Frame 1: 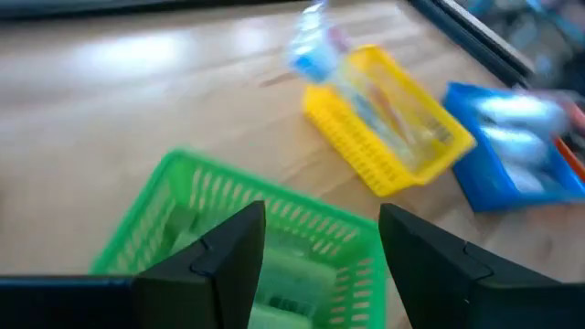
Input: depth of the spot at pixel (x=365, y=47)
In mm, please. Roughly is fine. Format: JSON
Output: {"value_mm": 325}
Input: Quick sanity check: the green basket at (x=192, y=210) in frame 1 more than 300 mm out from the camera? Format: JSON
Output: {"value": false}
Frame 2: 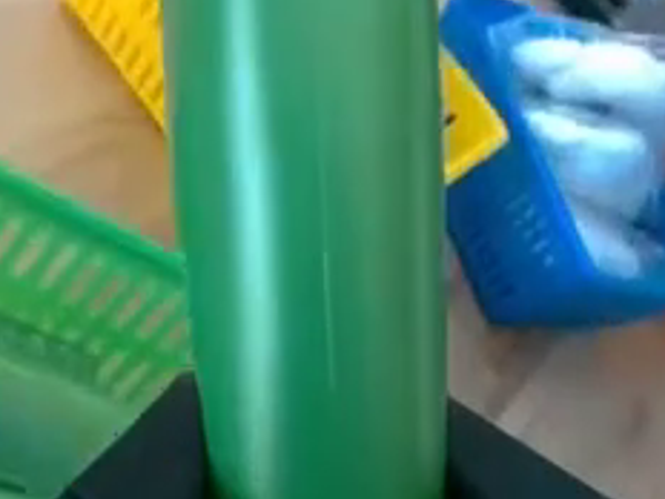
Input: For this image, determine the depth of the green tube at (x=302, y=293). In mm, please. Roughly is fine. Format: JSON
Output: {"value_mm": 75}
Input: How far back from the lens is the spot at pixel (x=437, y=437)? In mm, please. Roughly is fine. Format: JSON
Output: {"value_mm": 80}
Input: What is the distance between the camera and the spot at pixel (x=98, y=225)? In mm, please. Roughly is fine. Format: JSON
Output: {"value_mm": 211}
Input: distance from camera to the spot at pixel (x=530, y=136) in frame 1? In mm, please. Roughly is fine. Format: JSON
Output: {"value_mm": 304}
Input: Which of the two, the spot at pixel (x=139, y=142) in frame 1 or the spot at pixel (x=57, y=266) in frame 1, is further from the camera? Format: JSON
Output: {"value": "spot at pixel (x=139, y=142) in frame 1"}
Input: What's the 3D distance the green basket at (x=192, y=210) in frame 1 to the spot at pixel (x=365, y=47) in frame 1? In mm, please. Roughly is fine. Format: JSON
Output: {"value_mm": 253}
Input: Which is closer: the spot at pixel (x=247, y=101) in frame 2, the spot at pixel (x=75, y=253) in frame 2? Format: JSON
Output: {"value": "spot at pixel (x=247, y=101) in frame 2"}
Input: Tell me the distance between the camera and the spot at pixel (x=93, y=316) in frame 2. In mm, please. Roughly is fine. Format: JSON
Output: {"value_mm": 227}
